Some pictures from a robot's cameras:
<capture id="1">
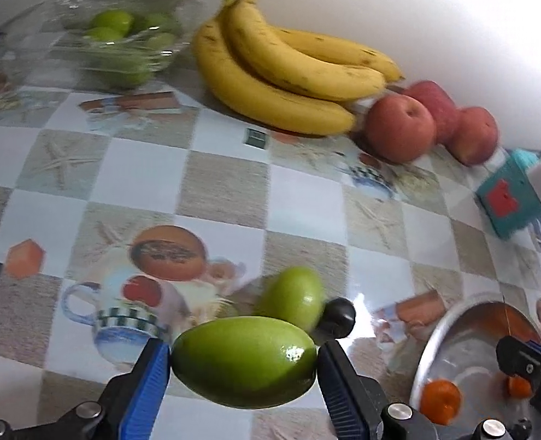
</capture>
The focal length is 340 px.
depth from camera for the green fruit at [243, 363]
Maybe 106 millimeters.
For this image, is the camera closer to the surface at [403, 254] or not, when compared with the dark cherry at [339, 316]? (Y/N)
N.
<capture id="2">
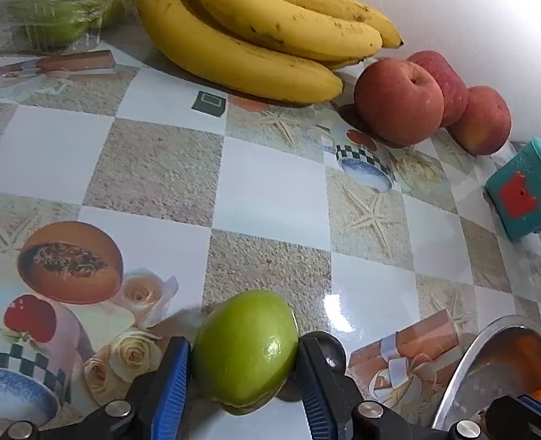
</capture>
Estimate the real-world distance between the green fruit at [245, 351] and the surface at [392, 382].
Approximately 107 millimeters.
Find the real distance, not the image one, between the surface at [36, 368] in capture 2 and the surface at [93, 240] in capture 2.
Somewhere around 66 millimeters.
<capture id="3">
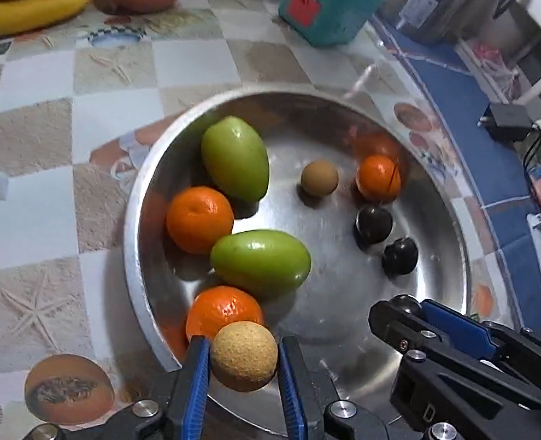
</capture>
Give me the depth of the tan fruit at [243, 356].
101 millimeters from the camera.
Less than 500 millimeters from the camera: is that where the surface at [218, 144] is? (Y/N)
Y.
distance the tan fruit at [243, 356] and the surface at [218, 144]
Straight line: 128 millimeters.
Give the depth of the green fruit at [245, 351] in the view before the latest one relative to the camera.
The camera is 106 millimeters from the green fruit at [245, 351] in the view before the latest one.
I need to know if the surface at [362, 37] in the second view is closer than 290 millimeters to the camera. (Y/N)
Y.
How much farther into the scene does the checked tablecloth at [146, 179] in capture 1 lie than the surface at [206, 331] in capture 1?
131 millimeters more distance.
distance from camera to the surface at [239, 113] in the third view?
Maybe 218 millimeters.
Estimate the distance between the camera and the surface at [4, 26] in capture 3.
Around 200 millimeters.
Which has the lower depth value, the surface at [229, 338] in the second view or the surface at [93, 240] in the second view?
Should be the surface at [229, 338] in the second view.
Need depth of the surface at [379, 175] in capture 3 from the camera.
The surface at [379, 175] in capture 3 sits about 231 millimeters away.
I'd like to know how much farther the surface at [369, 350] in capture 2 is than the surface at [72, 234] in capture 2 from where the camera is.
Around 27 millimeters deeper.
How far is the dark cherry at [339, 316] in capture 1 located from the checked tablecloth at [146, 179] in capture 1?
About 172 millimeters apart.
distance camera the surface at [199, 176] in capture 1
257 millimeters, roughly.
